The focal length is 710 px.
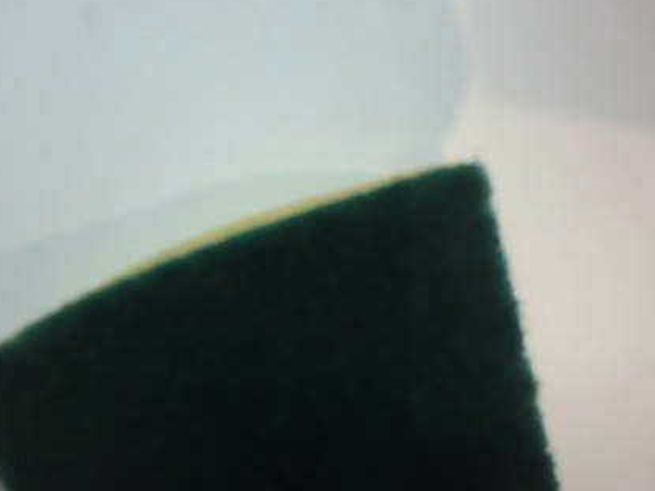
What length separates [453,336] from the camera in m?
0.088

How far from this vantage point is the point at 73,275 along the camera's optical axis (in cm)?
10.7

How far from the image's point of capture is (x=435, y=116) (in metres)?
0.125

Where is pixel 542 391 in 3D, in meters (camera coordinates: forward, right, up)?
(0.129, 0.039, -0.027)

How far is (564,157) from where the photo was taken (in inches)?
5.22

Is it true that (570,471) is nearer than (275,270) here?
No

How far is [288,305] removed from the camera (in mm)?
85

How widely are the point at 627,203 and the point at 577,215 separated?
0.038 ft

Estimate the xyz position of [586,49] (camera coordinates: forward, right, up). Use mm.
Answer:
(135, 49, 37)

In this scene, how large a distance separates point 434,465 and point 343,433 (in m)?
0.013

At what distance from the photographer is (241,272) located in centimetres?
8.5

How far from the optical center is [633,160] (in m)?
0.137

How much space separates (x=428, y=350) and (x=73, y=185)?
58mm

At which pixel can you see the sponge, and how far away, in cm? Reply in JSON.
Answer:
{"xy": [294, 450], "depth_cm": 8.4}

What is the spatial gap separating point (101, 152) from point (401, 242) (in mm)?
49

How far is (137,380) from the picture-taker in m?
0.081

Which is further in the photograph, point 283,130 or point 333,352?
point 283,130
